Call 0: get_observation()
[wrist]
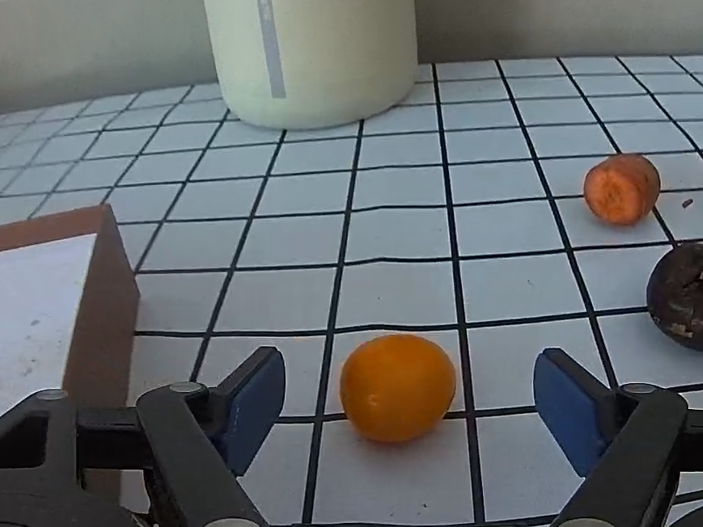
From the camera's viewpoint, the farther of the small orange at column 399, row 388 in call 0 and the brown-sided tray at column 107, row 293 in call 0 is the brown-sided tray.
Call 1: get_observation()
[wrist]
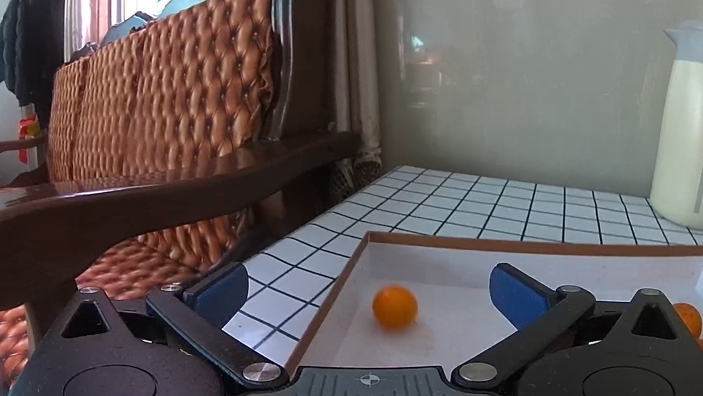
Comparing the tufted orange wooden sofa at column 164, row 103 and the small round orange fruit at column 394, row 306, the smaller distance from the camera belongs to the small round orange fruit.
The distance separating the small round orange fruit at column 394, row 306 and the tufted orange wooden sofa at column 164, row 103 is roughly 66.9cm.
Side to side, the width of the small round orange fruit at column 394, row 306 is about 3.2cm.
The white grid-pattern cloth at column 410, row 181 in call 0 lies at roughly 30.2cm from the camera.
